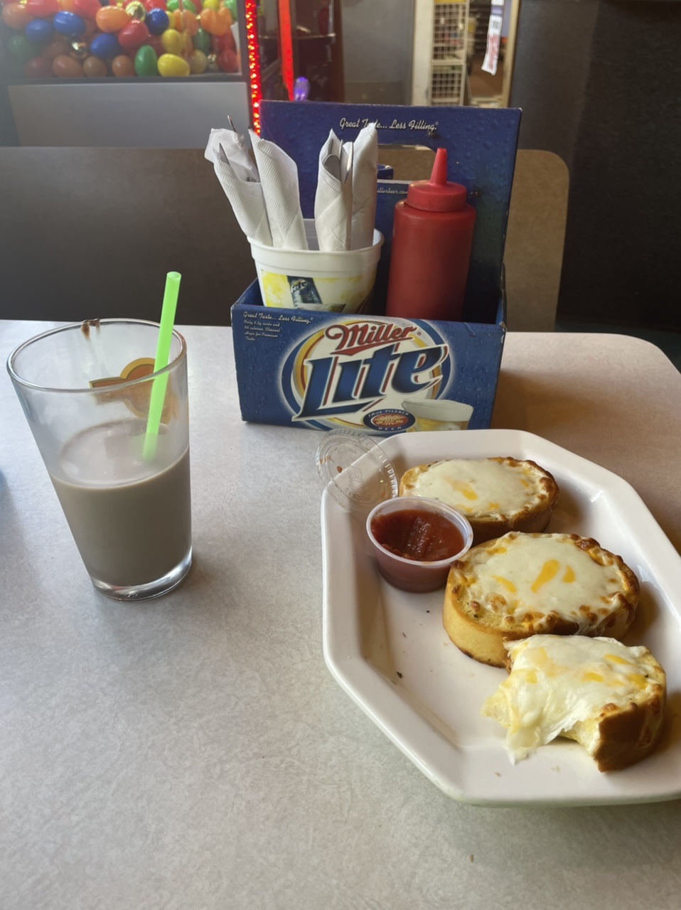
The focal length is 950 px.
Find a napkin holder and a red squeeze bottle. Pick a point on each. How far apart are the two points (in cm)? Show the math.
Napkin holder: pixel (373, 341), depth ≈ 64.4 cm
Red squeeze bottle: pixel (431, 249), depth ≈ 63.3 cm
Gap in the image plane ≈ 7.2 cm
Depth gap = 64.4 − 63.3 = 1.1 cm
Distance = √(gap in the image plane² + depth gap²) = √(7.2² + 1.1²) = 7.3 cm
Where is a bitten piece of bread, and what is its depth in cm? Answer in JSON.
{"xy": [582, 697], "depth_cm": 43.4}
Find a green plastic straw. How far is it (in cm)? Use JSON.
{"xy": [162, 363], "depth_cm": 49.3}
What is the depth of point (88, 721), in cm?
46.7
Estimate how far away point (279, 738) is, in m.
0.461
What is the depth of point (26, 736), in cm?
46.0
